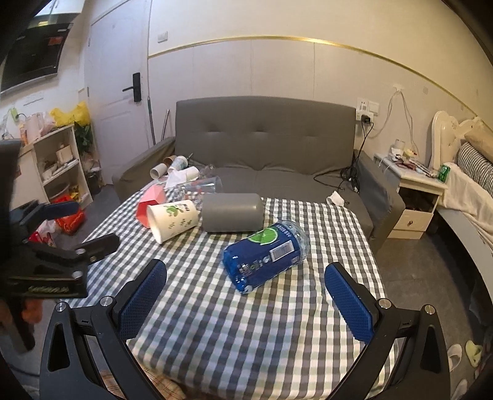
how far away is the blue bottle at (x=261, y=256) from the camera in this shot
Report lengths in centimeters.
22.0 centimeters
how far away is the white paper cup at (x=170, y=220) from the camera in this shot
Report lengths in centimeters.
29.9 centimeters
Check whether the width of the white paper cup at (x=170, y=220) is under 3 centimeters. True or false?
False
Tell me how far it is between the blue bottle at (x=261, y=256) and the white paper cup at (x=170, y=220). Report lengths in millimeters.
168 millimeters
